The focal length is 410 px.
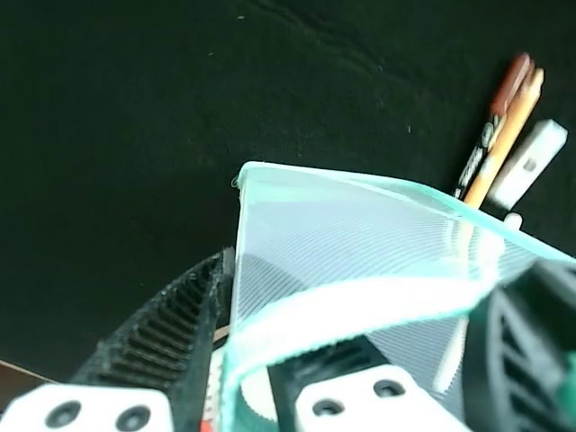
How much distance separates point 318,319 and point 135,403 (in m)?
0.040

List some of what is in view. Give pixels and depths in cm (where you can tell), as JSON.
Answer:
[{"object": "orange pen", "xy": [508, 134], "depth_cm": 26.5}, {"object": "white block", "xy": [528, 161], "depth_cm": 26.6}, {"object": "brown marker", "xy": [500, 117]}]

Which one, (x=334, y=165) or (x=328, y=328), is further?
(x=334, y=165)

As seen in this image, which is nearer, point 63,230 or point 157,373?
point 157,373

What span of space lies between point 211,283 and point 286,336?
45 millimetres

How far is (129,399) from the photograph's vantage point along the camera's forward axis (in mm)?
72

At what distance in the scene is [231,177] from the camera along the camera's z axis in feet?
0.951

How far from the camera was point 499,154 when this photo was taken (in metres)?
0.267

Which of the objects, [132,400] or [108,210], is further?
[108,210]

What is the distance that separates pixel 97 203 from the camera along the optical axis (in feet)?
0.965

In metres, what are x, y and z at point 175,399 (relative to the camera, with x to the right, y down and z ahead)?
(-0.022, 0.037, 0.080)

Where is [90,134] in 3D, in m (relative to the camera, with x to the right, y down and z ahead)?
(-0.137, -0.055, 0.283)

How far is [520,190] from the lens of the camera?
0.268m

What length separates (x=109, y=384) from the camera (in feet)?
0.270

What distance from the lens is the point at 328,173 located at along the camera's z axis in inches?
11.28

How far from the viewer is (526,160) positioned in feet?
0.875

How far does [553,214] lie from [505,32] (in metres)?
0.122

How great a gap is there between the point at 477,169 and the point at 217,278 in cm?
21.4
